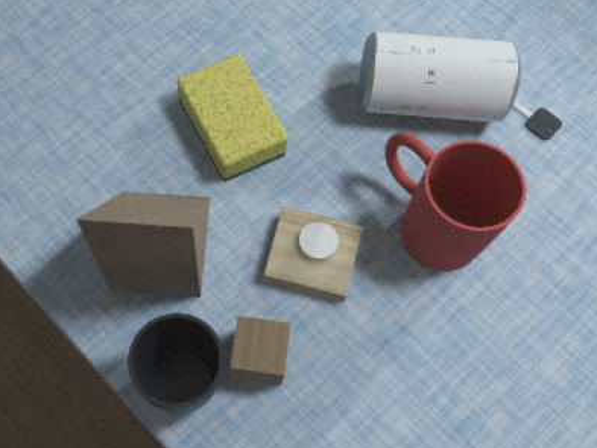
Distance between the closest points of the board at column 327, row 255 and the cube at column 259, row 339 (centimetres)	4.0
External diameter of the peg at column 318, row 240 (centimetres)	3.1
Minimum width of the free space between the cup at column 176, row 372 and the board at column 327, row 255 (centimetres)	7.5
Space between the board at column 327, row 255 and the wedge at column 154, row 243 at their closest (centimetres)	4.9
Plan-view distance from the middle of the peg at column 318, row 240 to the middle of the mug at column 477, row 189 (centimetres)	10.6
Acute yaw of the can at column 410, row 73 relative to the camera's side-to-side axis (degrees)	3
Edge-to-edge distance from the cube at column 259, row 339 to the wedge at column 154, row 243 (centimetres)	4.0
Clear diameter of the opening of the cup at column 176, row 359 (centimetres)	6.0
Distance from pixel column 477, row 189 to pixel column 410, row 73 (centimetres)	10.7
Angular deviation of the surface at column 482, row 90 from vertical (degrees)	42
